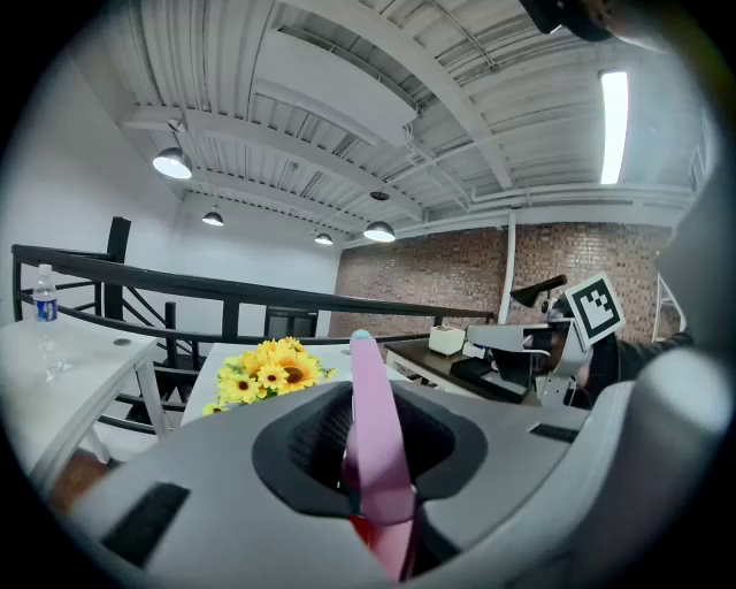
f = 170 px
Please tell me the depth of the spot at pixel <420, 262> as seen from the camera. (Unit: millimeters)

3521

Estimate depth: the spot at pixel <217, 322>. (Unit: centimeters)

363.6

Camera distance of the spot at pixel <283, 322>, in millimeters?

5659

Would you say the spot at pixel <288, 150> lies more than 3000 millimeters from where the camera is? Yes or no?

No

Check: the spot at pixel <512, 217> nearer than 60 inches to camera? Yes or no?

No

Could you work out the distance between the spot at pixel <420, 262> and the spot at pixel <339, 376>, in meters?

3.341

